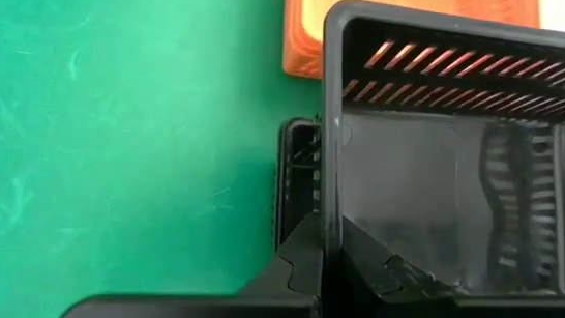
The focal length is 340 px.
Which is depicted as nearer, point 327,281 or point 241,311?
point 241,311

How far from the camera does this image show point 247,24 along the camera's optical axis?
0.698 feet

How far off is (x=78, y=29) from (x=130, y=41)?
0.086 feet

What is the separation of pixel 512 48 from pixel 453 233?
0.273ft

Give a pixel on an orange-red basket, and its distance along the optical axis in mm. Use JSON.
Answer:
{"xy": [493, 0], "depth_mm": 225}

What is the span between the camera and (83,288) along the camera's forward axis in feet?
0.545

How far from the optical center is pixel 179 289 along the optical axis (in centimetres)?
18.0

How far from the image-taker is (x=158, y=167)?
18.5 centimetres

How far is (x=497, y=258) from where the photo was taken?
0.154 m

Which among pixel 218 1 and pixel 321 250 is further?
pixel 218 1

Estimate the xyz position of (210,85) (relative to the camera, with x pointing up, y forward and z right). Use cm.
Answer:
(4.3, 20.0, -4.3)

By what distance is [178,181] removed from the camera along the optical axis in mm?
187

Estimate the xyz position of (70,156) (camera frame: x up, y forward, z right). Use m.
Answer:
(0.001, 0.172, -0.108)

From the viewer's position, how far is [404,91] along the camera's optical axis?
131mm

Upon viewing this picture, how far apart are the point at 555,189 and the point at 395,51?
12.7cm

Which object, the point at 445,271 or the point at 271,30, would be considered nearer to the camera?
the point at 445,271

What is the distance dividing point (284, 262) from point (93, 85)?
0.529 ft

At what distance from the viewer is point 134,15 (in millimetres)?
191
